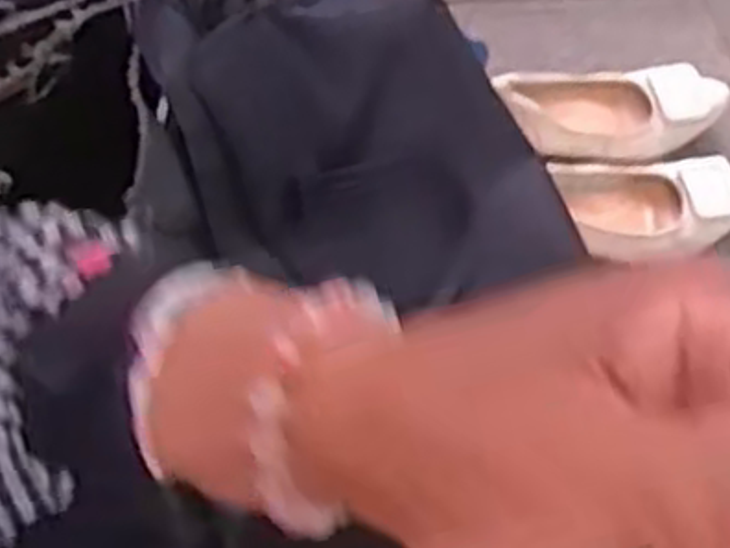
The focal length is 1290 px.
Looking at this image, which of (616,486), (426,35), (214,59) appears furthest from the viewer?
(426,35)

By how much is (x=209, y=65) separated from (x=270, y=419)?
23.59 inches

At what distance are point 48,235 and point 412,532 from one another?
140 mm

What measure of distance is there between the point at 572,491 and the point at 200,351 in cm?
11.3

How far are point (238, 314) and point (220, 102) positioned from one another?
0.572 m

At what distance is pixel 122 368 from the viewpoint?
0.997 ft

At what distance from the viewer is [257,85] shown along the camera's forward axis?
0.861 meters

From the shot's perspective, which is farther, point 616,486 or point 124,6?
point 124,6

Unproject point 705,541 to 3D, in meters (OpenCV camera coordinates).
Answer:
(0.054, 0.043, 0.208)

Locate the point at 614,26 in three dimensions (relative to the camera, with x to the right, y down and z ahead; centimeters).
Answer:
(23.2, -22.9, 118.3)

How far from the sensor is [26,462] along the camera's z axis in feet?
1.101

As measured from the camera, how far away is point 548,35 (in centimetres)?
119.5

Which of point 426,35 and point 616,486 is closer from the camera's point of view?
point 616,486

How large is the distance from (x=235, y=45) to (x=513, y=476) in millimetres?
662

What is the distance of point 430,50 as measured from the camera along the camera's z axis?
955mm

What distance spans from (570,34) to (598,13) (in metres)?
0.032

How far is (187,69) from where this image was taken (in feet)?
2.785

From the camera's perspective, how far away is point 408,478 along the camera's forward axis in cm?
25.1

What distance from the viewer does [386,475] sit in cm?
25.7

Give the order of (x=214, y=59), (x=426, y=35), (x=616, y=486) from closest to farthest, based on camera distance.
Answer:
(x=616, y=486)
(x=214, y=59)
(x=426, y=35)

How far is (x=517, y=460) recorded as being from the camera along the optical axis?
0.230 meters

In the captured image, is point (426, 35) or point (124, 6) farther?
point (426, 35)

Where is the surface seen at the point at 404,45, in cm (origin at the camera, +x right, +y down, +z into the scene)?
(2.9, -16.8, 94.2)
